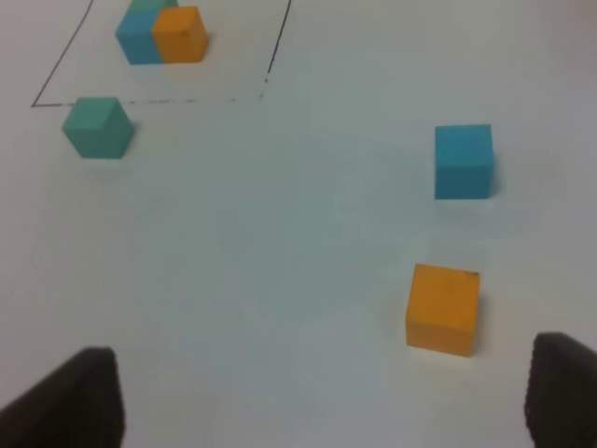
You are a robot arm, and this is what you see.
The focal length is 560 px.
- If the gripper stays where it is, which is farther from its fingertips, the orange block located at column 444, row 294 or the blue block located at column 465, row 162?
1) the blue block 2) the orange block
- 1) the blue block
- Give the horizontal direction the teal-green block located at column 98, row 128 has to move in to be centred in the image.
1) left 2) right
- 2) right
- Assess: does a 20 centimeters forward motion of the gripper leave the fingertips short of the teal-green block located at column 98, row 128?
1) Yes 2) No
- 1) Yes
- When the orange block located at column 444, row 294 is moved to the teal-green block located at column 98, row 128, is the motion up or down in the image?
1) up 2) down
- 1) up
